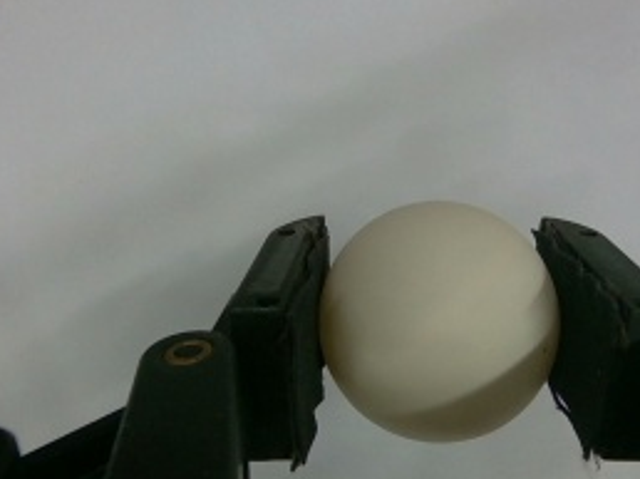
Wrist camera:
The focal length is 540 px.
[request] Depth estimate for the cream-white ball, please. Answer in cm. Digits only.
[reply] 8.2
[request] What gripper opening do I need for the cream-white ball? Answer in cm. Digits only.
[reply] 3.9
